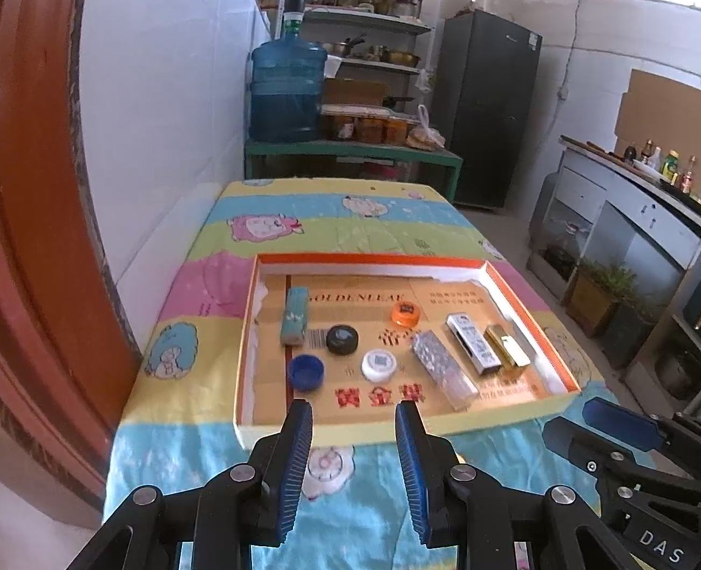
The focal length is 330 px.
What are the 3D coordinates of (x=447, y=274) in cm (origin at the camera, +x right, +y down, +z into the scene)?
(12.8, -1.5, 42.8)

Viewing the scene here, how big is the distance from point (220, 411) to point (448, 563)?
0.203 m

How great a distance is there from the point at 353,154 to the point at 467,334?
3.189 ft

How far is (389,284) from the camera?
1.339ft

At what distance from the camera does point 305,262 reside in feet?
1.282

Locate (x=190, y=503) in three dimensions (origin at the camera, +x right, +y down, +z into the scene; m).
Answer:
(-0.041, 0.053, 0.063)

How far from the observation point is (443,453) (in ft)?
0.277

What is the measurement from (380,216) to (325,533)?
1.692 feet

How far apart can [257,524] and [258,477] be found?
0.045 ft

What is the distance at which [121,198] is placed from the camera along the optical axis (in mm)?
241

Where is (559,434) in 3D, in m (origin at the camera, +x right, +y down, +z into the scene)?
(0.105, 0.072, 0.130)

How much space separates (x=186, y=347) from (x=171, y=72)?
0.336m

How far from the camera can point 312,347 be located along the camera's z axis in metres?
0.303

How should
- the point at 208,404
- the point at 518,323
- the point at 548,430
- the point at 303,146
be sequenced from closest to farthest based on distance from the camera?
the point at 548,430 < the point at 208,404 < the point at 518,323 < the point at 303,146

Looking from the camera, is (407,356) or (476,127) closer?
(407,356)

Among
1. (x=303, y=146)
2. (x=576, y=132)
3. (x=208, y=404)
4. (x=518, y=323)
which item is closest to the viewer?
(x=208, y=404)

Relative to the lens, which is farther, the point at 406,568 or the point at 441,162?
the point at 441,162

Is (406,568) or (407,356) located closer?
(406,568)

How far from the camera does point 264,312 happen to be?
1.109 feet

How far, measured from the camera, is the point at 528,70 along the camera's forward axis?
1.726 metres

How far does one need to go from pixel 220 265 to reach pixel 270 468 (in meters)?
0.366

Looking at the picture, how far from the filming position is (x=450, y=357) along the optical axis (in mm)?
283

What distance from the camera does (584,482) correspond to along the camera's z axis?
0.197 m
